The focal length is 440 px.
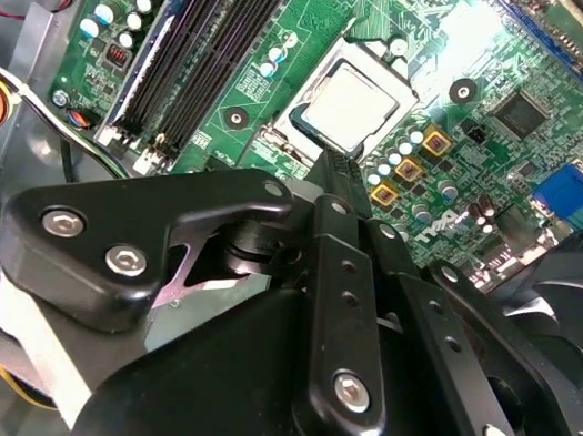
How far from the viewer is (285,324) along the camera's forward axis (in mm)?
80

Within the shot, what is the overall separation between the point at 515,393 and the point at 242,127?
0.535ft

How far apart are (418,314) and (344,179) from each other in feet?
0.22

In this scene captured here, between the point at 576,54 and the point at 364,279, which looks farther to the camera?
the point at 576,54

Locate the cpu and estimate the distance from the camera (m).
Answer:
[350,105], 0.200 m

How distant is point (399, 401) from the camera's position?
0.248 feet

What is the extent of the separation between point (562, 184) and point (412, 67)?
96 mm

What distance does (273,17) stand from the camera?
18.5 cm

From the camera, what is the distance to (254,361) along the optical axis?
0.231ft

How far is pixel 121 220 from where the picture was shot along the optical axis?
0.267ft

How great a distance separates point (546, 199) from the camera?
21.5 centimetres

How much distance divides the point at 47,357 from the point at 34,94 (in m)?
0.17

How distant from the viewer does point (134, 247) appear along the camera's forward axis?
0.254 feet

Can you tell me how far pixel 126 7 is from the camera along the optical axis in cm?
18.6

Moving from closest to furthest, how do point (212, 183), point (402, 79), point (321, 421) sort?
point (321, 421) < point (212, 183) < point (402, 79)

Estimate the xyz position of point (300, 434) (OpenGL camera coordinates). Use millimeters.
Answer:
(1, -31, -63)

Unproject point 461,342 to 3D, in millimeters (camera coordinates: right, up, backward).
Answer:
(34, -25, -86)
